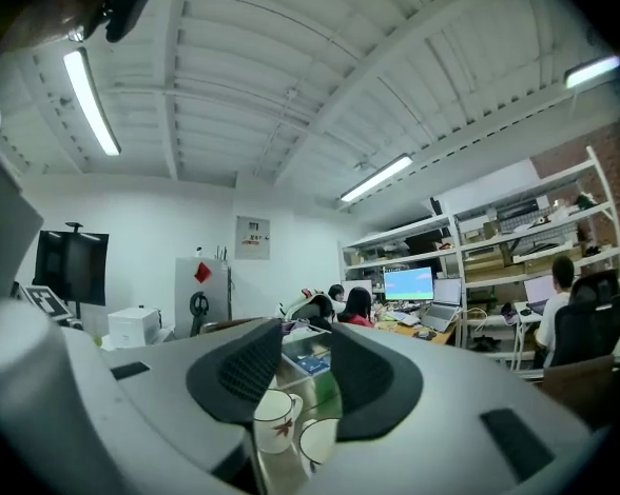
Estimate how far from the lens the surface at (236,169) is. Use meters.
about 2.095 meters
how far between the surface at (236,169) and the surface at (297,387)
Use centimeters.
about 257.4 centimeters
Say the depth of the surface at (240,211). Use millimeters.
about 2036 millimeters
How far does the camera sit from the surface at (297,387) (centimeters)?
about 25.6 centimeters
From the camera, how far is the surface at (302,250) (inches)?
about 105.7 inches
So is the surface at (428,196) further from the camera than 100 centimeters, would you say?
yes
